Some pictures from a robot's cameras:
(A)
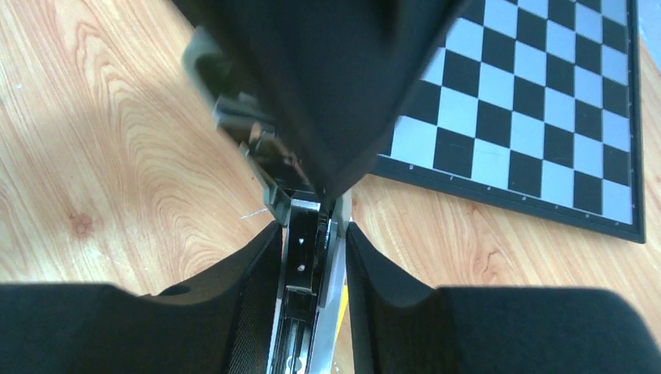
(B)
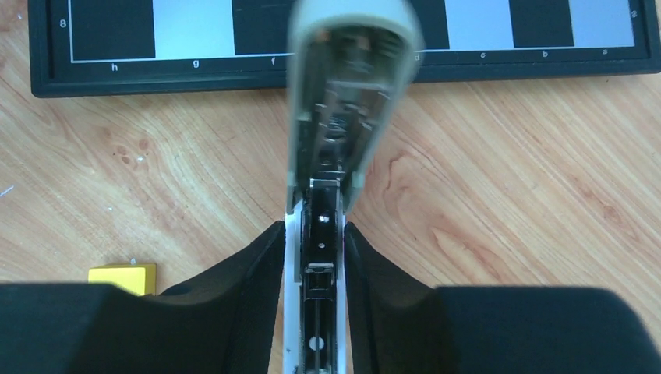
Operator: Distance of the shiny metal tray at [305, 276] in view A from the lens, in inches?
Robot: 4.9 inches
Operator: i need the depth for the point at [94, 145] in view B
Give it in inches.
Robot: 6.5 inches
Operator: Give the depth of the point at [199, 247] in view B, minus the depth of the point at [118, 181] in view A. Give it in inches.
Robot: -1.7 inches
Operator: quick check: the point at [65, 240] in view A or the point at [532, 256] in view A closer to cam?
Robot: The point at [65, 240] in view A
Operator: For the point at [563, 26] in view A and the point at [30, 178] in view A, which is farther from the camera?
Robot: The point at [563, 26] in view A
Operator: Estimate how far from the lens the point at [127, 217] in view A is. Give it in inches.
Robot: 8.2 inches
